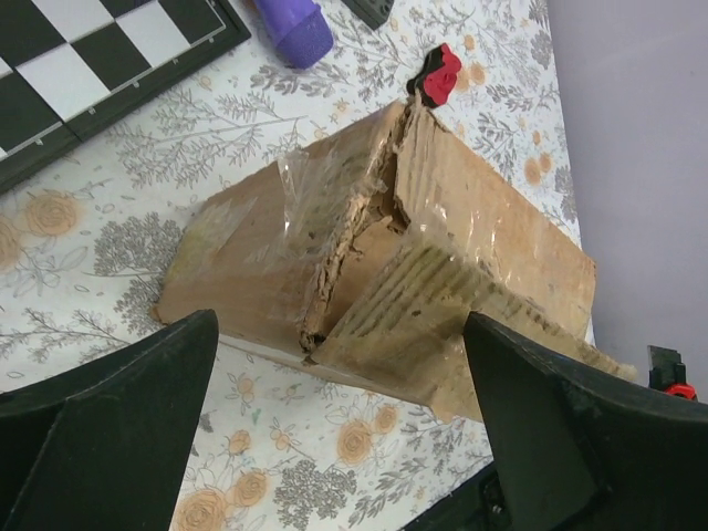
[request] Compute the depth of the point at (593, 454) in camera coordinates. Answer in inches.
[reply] 2.9 inches.
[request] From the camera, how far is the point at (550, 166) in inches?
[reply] 25.2 inches.
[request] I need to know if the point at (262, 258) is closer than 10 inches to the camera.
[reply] Yep.
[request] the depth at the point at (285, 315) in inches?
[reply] 5.9 inches.
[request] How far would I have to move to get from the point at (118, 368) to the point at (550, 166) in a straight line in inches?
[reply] 26.5 inches.
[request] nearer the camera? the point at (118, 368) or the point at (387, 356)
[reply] The point at (118, 368).
